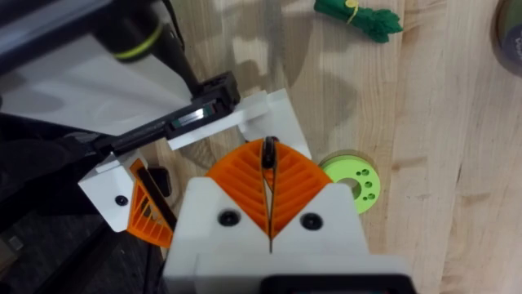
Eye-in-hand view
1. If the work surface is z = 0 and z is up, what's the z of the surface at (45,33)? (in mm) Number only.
297
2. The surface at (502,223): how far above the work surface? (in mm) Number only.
0
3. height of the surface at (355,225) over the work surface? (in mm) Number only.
290
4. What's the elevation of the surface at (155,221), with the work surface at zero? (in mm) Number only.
177
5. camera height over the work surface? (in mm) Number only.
382
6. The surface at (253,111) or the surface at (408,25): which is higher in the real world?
surface at (253,111)
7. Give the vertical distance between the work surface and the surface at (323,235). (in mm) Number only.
296
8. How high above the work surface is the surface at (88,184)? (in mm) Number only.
190
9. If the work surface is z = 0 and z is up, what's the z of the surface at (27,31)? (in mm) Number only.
298
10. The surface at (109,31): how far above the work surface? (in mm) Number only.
288
